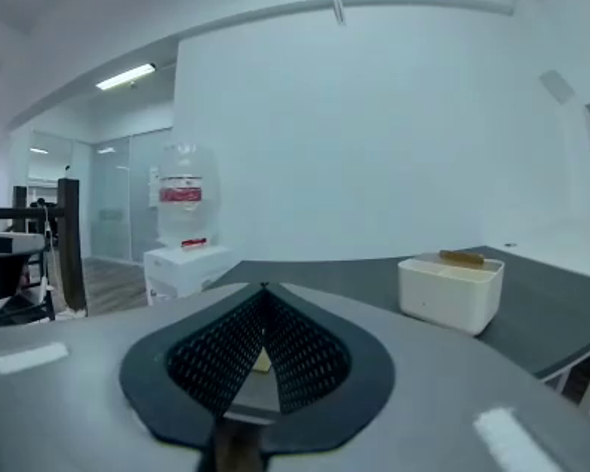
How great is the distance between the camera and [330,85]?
2.835 feet

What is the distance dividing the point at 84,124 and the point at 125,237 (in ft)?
7.807

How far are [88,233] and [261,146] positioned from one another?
4562mm

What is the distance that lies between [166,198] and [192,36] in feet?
3.317

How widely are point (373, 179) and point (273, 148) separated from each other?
45.7 centimetres

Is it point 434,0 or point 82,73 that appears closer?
point 434,0

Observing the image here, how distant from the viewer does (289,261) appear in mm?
1032

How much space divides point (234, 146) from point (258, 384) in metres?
0.939

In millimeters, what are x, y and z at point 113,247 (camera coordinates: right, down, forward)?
(-3135, 365, 3361)

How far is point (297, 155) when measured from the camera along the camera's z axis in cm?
94.4

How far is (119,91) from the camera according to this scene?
2693mm

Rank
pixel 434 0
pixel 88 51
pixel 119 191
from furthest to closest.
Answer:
pixel 119 191 > pixel 88 51 > pixel 434 0

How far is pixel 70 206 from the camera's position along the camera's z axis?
1.322 m

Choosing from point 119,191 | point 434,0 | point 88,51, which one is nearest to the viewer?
point 434,0

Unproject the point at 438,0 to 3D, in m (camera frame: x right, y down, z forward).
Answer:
(0.796, -1.129, 0.667)

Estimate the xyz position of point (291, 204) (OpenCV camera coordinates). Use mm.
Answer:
(-15, -135, 987)

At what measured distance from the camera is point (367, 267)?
88.1 cm

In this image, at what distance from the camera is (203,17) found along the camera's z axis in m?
0.825

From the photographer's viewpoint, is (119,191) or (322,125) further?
(119,191)

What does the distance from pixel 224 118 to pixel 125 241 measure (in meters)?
3.473

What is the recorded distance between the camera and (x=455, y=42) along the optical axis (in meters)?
0.725

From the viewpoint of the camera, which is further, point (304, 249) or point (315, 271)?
point (304, 249)

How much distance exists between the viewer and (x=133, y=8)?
0.858 meters
